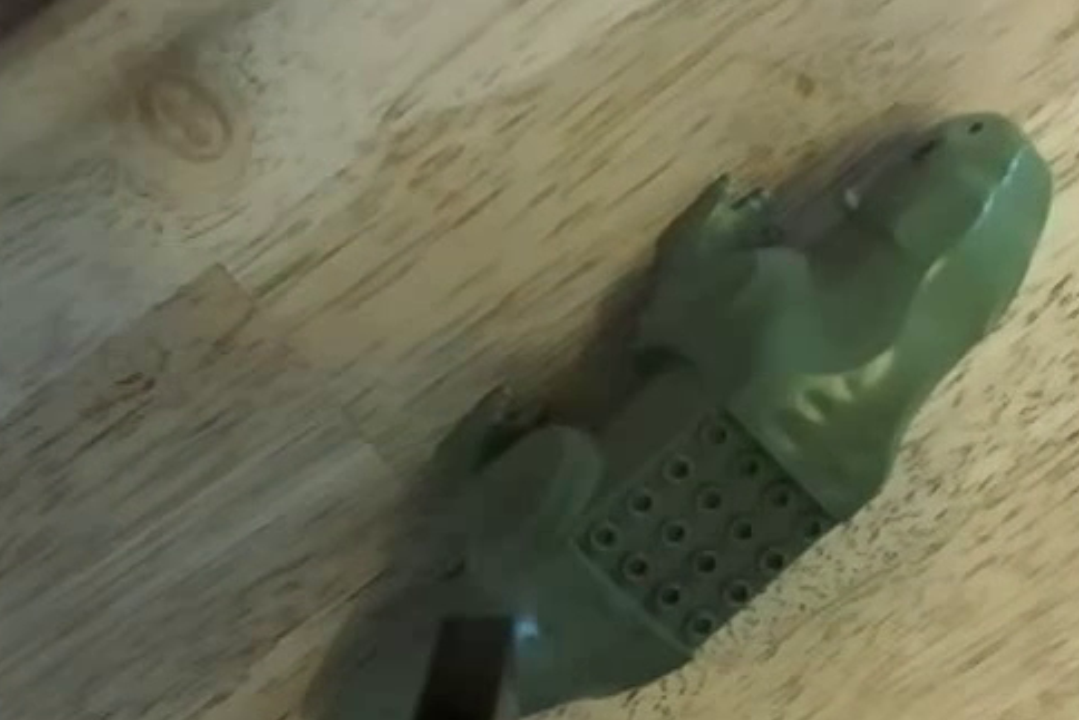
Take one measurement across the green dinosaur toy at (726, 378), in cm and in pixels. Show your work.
Actual size ≈ 5.1 cm
Endpoints: (645, 301), (861, 507)
Size in the image = √((861 − 645)² + (507 − 301)²) = 298 px
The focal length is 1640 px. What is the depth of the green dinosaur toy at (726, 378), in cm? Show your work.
Distance from the camera = focal length × actual size ÷ size in the image = 1640 × 5.1 ÷ 298 = 28.1 cm
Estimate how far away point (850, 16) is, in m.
0.282
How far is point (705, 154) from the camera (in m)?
0.287
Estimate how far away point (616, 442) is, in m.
0.264
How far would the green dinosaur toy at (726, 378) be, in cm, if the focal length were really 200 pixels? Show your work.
Distance from the camera = focal length × actual size ÷ size in the image = 200 × 5.1 ÷ 298 = 3.4 cm
